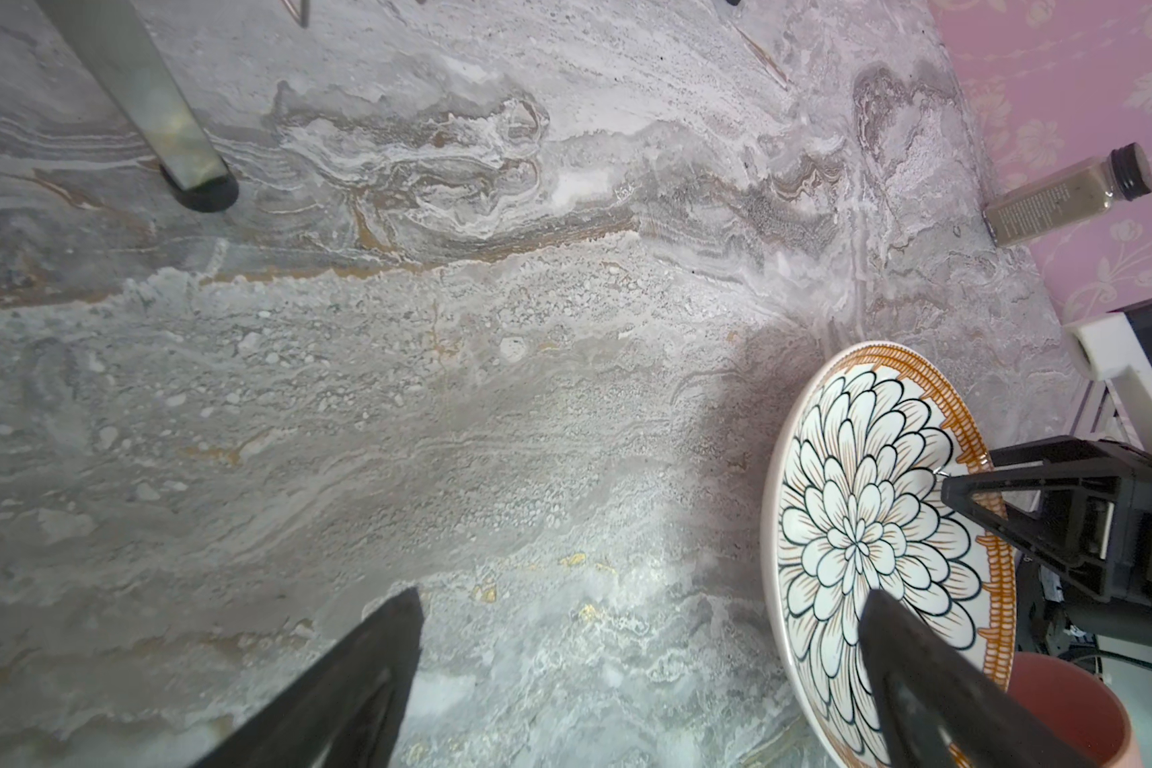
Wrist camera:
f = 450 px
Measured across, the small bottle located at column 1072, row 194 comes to 4 cm.
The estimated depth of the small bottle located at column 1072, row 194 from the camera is 40 cm.
